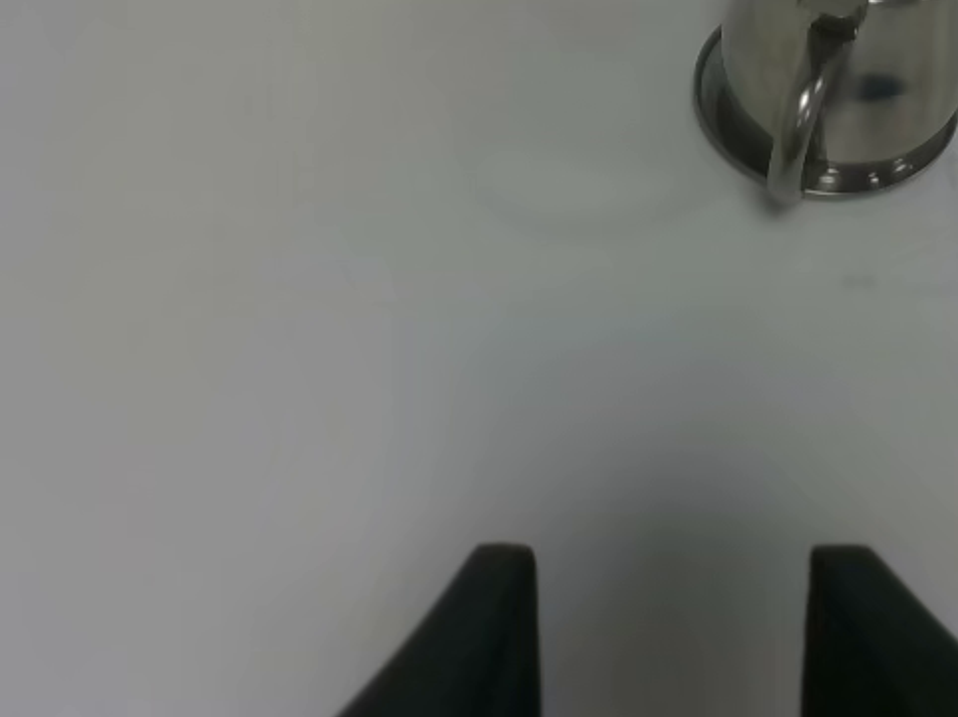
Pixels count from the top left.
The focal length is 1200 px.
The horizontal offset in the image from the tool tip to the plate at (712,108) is 2 centimetres to the right.
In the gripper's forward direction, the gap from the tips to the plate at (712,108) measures 32 centimetres.
